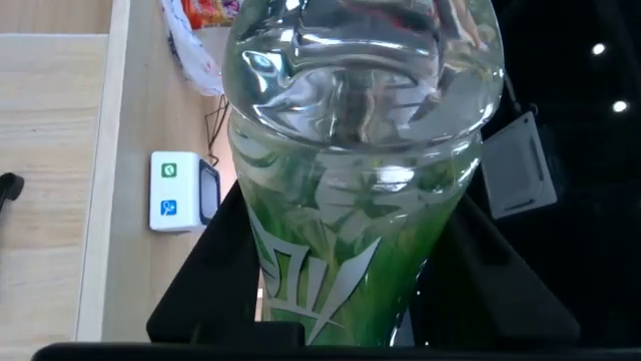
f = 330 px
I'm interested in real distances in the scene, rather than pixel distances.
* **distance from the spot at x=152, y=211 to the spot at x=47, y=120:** 12.9 cm
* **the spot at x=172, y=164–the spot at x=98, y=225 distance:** 11.4 cm
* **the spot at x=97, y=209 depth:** 29.7 cm
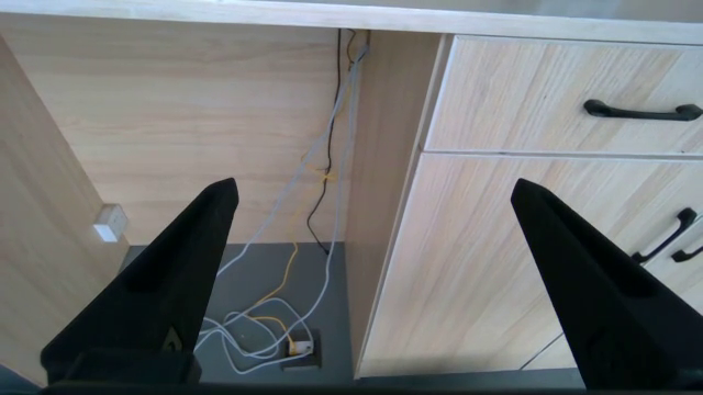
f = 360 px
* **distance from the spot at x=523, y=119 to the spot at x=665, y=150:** 19.8 cm
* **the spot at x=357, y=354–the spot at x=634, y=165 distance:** 69.7 cm
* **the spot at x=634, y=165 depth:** 45.8 cm
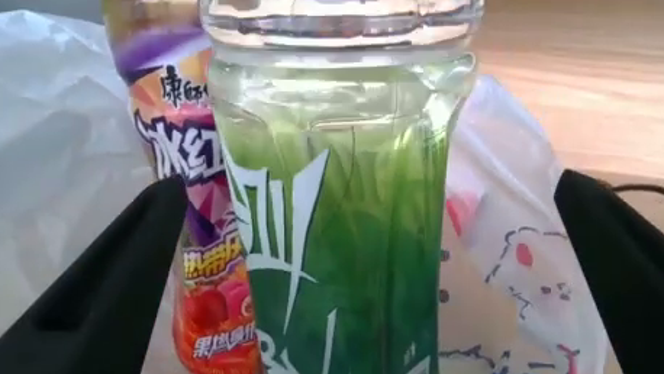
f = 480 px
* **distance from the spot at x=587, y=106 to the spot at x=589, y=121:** 1.4 cm
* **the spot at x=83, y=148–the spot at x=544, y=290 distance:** 23.6 cm
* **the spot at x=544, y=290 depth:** 20.1 cm
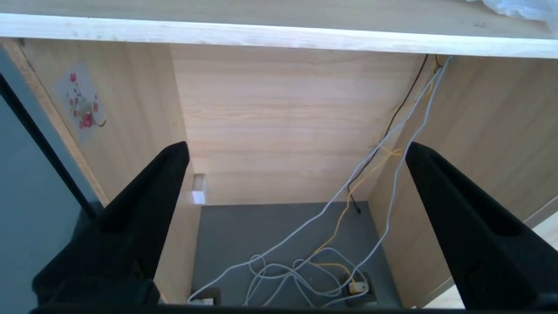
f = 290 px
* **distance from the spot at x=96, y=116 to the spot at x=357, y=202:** 115.4 cm
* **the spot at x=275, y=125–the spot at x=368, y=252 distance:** 66.1 cm
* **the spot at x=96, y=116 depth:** 39.2 cm
